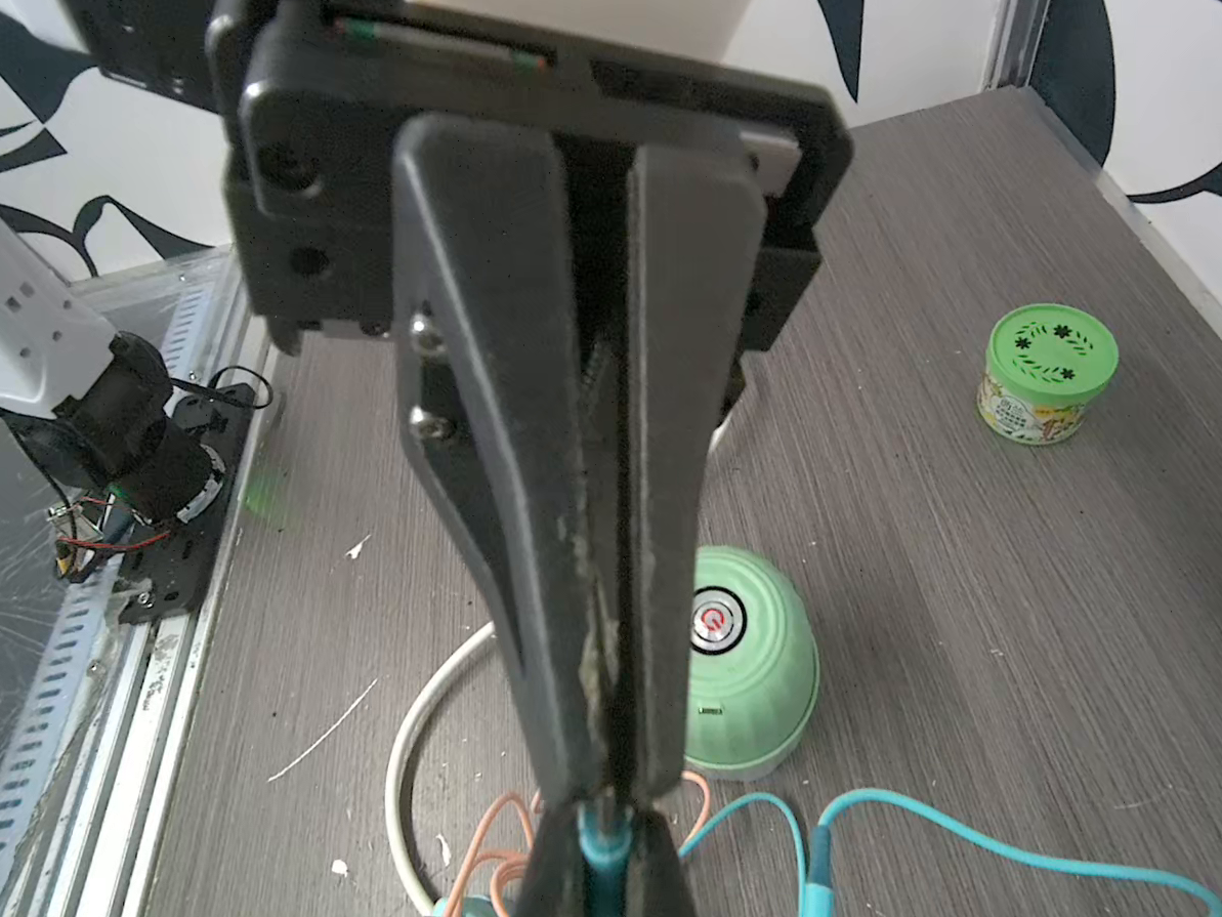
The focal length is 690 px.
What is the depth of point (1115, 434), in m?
0.431
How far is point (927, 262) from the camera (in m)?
0.539
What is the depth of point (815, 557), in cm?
42.3
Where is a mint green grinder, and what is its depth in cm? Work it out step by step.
Pixel: (757, 671)
Edges: (749, 780), (759, 555)
Apparent span = √((759 − 749)² + (780 − 555)²) = 225 px
Actual span ≈ 9.5 cm
Distance from the camera = focal length × actual span ÷ apparent span = 690 × 9.5 ÷ 225 = 29.1 cm
